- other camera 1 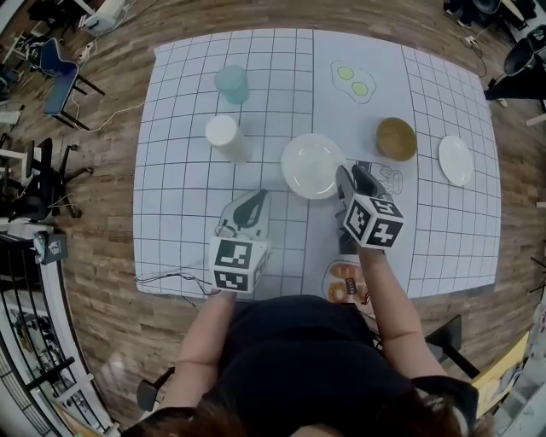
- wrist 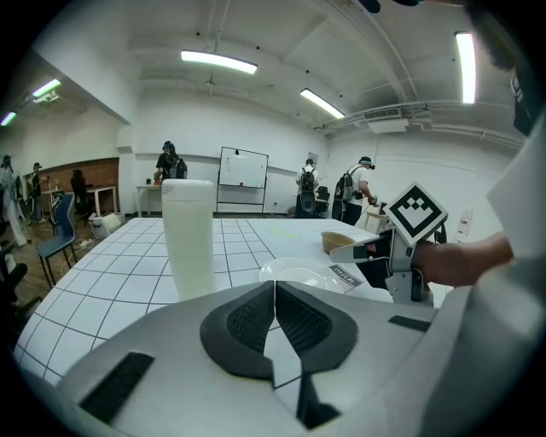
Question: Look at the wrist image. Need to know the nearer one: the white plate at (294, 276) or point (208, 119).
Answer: The white plate at (294, 276)

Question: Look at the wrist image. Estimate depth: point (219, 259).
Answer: 280 mm

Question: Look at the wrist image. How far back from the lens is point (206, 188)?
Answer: 136 mm

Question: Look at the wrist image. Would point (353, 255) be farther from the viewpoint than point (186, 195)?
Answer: Yes

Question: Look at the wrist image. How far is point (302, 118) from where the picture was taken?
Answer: 3332 mm

